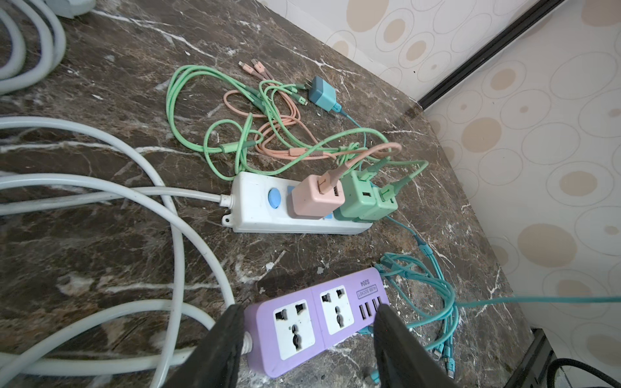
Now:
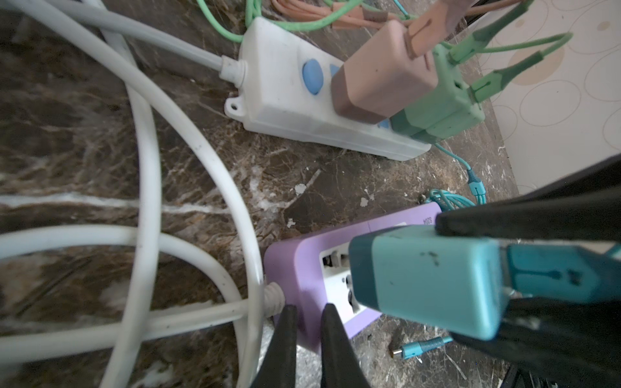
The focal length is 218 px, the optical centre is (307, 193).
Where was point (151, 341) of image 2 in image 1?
[174, 366]
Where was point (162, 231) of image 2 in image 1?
[183, 302]
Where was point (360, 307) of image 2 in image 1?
[302, 346]
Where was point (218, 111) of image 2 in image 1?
[217, 223]
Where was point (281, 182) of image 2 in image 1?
[256, 262]
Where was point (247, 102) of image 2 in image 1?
[235, 218]
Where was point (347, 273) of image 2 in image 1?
[293, 322]
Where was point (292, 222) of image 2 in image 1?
[263, 290]
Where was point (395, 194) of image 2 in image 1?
[348, 261]
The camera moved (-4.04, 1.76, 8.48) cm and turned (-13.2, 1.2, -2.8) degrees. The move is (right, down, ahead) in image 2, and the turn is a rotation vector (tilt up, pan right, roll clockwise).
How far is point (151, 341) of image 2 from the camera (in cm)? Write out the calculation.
Same point in image 1: (174, 366)
Lens distortion: small, but non-square pixels can throw off triangulation
Depth ≈ 8.5 cm
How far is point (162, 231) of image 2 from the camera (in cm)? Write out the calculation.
Same point in image 1: (183, 302)
Lens distortion: small, but non-square pixels can throw off triangulation
Depth ≈ 9.5 cm
